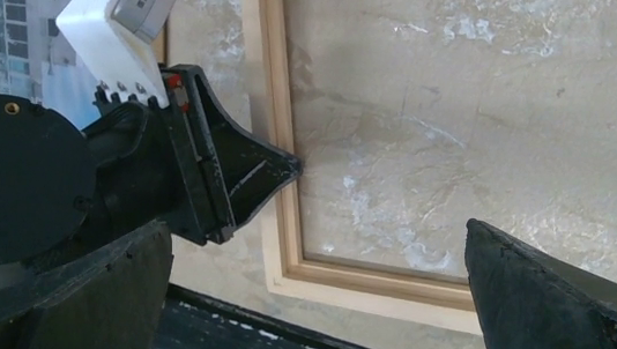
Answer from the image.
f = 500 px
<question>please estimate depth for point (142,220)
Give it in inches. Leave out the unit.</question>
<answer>10.1</answer>
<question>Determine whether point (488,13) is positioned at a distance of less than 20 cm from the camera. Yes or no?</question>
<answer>No</answer>
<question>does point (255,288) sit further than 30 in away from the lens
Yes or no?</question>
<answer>No</answer>
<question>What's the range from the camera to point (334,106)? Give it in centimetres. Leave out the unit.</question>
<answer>33.9</answer>
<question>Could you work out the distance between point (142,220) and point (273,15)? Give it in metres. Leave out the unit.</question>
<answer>0.168</answer>
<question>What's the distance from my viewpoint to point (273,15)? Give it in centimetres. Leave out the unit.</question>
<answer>34.2</answer>
